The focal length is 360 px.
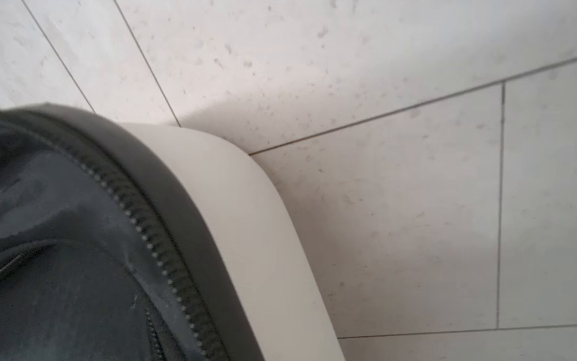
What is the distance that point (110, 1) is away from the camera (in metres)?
0.150

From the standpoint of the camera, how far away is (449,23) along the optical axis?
5.32 inches

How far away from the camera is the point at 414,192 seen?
168mm

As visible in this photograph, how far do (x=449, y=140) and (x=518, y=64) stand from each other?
0.100 feet

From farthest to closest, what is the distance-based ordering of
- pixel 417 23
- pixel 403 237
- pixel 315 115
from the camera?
pixel 403 237 > pixel 315 115 > pixel 417 23

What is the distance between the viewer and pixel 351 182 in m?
0.170

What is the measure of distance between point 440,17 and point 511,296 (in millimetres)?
134

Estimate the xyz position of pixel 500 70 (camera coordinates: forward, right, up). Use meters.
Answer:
(0.140, 0.072, 0.033)

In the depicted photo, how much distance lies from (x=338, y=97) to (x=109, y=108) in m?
0.108

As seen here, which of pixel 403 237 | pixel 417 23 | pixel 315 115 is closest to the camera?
pixel 417 23

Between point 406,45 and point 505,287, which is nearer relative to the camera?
point 406,45

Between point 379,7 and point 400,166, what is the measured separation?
58 mm

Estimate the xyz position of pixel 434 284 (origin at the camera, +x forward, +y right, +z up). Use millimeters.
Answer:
(192, 77, -53)

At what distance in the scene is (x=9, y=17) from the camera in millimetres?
161

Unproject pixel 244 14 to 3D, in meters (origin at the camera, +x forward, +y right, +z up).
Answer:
(0.144, -0.018, 0.056)

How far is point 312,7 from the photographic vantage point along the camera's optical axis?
0.140 meters

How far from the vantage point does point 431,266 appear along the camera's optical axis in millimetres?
186

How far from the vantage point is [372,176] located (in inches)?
6.59

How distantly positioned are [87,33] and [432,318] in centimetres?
22.0

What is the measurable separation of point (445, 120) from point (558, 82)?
3.4 centimetres

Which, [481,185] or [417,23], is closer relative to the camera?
[417,23]

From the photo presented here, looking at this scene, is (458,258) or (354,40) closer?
(354,40)

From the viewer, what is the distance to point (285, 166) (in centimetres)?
17.1
